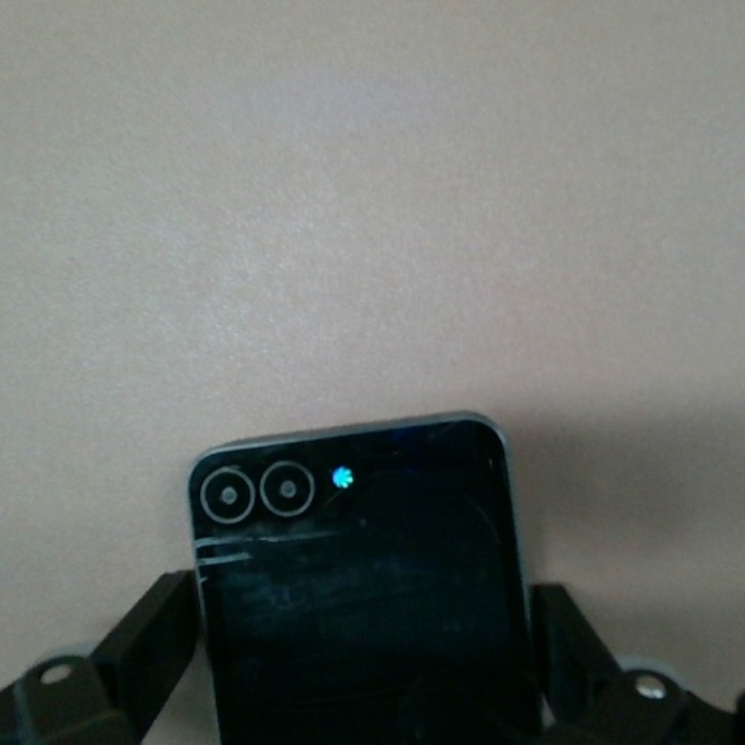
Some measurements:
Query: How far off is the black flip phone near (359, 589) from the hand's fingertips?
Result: 35 mm.
